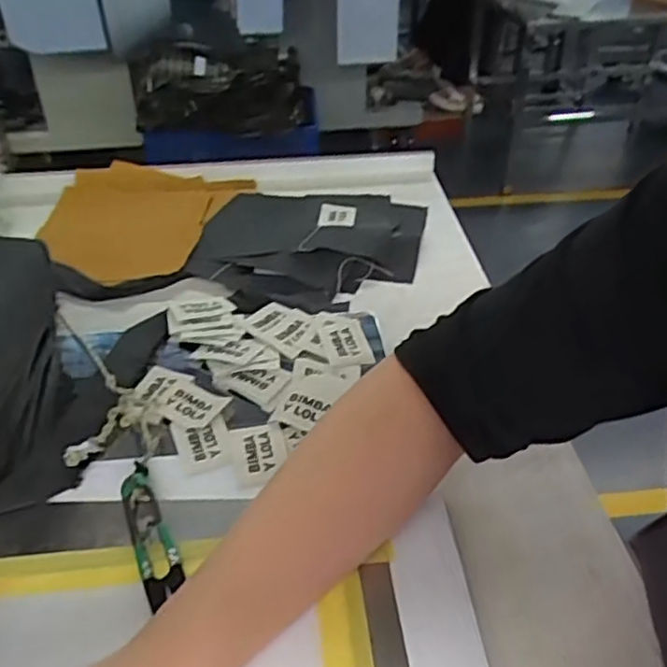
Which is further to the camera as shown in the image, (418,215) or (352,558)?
(418,215)

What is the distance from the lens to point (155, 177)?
0.749m

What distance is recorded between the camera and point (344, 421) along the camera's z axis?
1.269 ft

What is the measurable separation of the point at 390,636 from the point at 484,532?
0.319 ft

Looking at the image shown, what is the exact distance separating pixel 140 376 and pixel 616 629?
13.68 inches

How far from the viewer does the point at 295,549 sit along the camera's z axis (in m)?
0.348

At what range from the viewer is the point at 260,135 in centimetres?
241.2

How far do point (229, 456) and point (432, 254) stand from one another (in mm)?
330

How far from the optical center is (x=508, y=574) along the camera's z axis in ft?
1.328

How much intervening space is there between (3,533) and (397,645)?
229 millimetres

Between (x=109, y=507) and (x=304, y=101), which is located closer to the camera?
(x=109, y=507)

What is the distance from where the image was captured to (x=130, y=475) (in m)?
0.427

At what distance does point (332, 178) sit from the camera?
2.558ft

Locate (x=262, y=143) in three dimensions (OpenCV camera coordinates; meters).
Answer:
(-0.237, -0.639, 2.342)

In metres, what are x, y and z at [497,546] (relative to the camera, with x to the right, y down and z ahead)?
(0.098, 0.127, 0.417)

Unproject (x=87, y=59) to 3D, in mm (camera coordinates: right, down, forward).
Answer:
(-833, -928, 2359)

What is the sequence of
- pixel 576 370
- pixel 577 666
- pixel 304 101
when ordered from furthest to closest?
pixel 304 101 > pixel 577 666 > pixel 576 370

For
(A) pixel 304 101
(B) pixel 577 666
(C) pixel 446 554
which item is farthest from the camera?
(A) pixel 304 101

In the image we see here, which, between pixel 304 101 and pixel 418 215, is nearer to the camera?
pixel 418 215

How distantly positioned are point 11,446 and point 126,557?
0.102m

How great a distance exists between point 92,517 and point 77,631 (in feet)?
0.236

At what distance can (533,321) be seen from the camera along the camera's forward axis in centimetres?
33.3

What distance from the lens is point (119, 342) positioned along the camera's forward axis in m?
0.541
